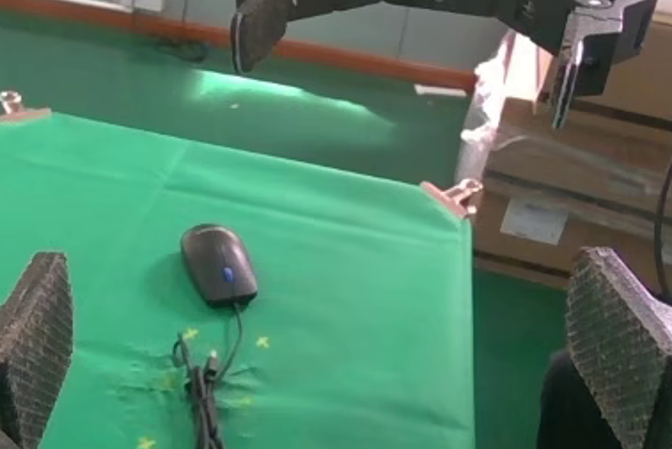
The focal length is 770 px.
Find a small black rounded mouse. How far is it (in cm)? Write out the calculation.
Position in the image: (218, 265)
Edge pixels: (189, 278), (247, 255)
Size in the image = √((247 - 189)² + (278 - 255)²) = 62 px
Real size ≈ 5.8 cm
Depth = focal length × real size / size in the image = 770 × 5.8 / 62 = 72.0 cm
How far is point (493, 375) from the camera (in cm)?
179.8
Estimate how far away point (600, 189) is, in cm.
185.0
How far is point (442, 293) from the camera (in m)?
0.750
